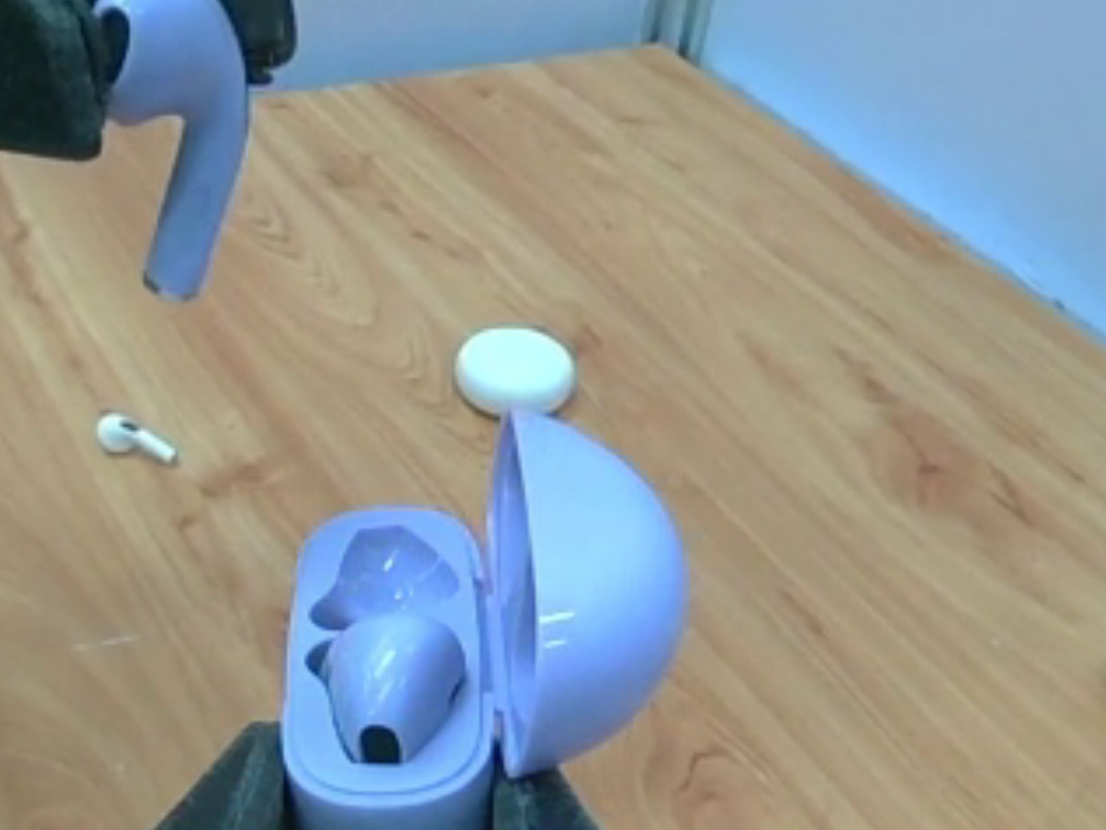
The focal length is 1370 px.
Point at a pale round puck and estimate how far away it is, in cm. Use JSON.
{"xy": [516, 369], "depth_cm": 56.1}
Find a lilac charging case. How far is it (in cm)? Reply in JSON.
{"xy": [572, 621], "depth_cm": 12.1}
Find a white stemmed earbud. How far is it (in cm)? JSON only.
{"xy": [180, 43], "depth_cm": 12.3}
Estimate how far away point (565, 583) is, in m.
0.12
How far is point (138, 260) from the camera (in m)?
0.63
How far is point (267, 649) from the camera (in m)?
0.46
